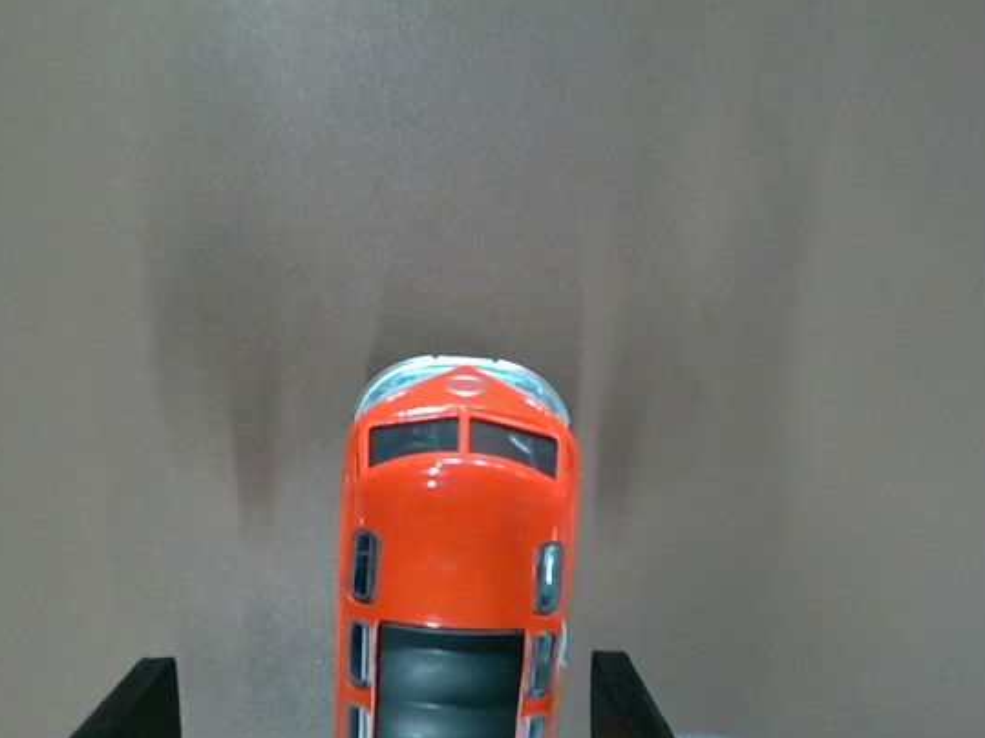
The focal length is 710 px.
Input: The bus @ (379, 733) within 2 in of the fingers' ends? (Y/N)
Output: Y.
